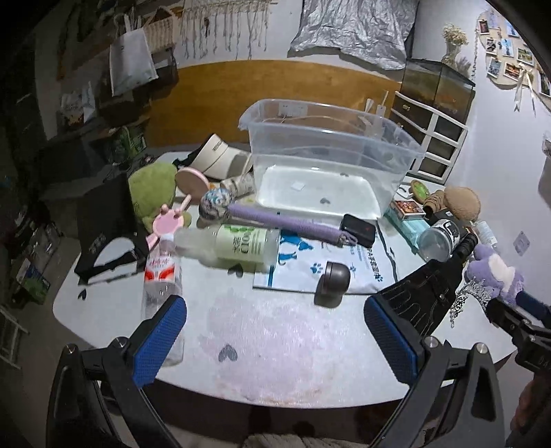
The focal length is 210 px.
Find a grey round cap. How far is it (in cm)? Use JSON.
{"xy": [332, 284], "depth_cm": 30.4}
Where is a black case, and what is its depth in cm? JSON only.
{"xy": [356, 230], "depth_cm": 41.2}
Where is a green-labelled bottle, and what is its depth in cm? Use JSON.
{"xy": [238, 244], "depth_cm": 34.1}
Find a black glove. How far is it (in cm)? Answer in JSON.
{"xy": [423, 293], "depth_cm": 30.3}
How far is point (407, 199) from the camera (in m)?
0.56
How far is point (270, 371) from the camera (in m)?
0.25
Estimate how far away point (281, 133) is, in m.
0.34
